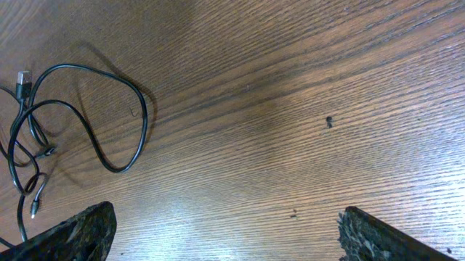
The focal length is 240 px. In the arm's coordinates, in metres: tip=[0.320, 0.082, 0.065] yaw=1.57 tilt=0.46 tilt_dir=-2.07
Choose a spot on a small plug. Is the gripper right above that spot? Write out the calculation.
Small plug: at (25, 76)
Going straight down, the gripper lands at: (274, 159)
Offset right in the image ≈ -0.278 m
Offset up in the image ≈ 0.055 m
Image right, in the arm's axes = (cos(yaw), sin(yaw)) = (cos(1.57), sin(1.57)) = (0.001, 1.000)
Image up, in the arm's axes = (-sin(yaw), cos(yaw)) = (-1.000, 0.001)
Move = offset right · image right + offset up · image up = -0.278 · (0.001, 1.000) + 0.055 · (-1.000, 0.001) = (-0.055, -0.278) m
New position = tip + move = (0.320, 0.082) + (-0.055, -0.278) = (0.265, -0.196) m
Length of the move = √((-0.055)² + (-0.278)²) = 0.283 m
Lined up (within 0.02 m)? 0.283 ≥ 0.02, so no
